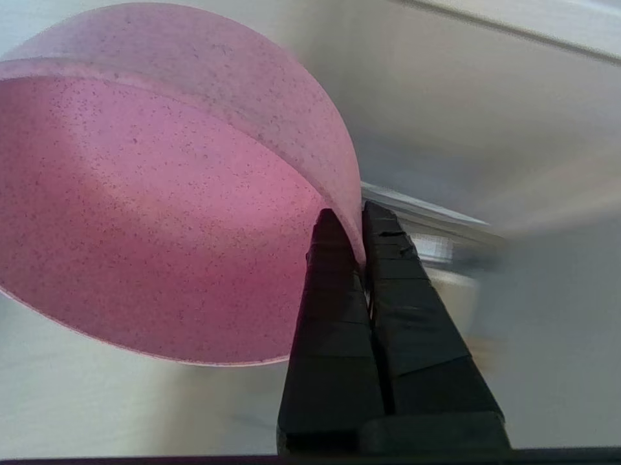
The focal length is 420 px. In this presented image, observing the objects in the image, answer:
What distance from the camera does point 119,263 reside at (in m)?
0.18

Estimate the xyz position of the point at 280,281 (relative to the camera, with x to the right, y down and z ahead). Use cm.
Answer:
(-1.3, 2.1, 18.0)

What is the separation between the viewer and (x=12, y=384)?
0.26m

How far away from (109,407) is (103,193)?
0.15 m

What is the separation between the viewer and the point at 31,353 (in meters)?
0.26

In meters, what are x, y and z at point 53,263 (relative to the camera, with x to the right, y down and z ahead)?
(-0.096, 0.012, 0.159)

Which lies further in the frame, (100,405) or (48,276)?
(100,405)

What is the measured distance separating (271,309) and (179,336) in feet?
0.13

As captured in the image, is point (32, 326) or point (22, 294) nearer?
point (22, 294)

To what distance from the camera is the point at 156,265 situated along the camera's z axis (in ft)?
0.60

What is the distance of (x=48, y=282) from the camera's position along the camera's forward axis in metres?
0.16

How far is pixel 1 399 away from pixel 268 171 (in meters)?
0.23

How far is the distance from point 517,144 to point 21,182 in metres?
0.50

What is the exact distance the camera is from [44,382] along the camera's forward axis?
0.835 feet

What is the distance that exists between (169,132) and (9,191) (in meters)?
0.06

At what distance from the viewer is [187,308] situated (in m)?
0.18

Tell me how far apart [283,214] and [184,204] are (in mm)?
44

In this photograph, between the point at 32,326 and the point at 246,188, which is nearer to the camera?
the point at 246,188

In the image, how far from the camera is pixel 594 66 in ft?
1.10

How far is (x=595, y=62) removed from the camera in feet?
1.09

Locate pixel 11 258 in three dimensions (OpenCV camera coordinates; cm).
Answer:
(-10.3, 0.9, 14.7)
